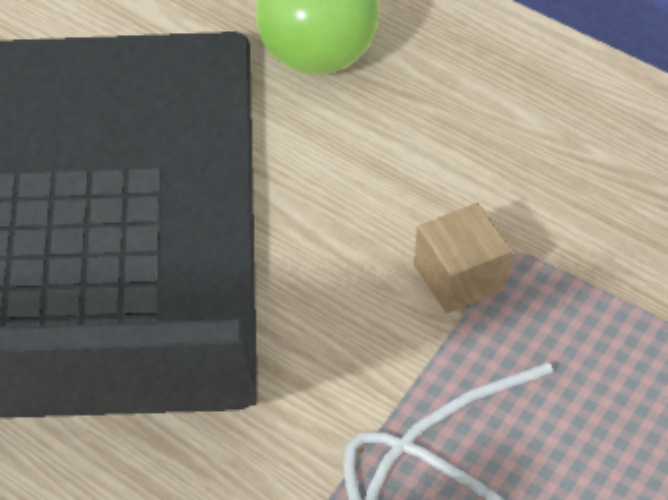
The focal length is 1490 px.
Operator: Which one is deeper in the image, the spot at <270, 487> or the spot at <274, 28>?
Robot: The spot at <274, 28>, by depth.
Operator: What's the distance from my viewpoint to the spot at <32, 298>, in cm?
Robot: Close to 72.3cm.
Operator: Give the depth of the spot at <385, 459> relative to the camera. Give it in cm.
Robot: Maybe 67.7cm.
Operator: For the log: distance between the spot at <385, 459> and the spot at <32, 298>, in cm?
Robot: I get 19.2cm.
